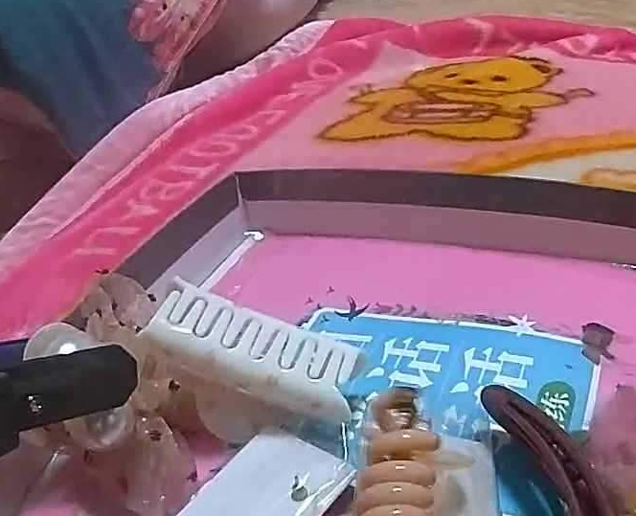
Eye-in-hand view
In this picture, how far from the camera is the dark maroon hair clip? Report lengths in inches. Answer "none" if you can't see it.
5.1 in
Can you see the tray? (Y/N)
Y
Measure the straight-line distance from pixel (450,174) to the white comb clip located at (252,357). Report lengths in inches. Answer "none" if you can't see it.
5.6 in
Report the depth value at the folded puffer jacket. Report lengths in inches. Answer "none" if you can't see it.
none
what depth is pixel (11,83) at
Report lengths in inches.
18.4 in
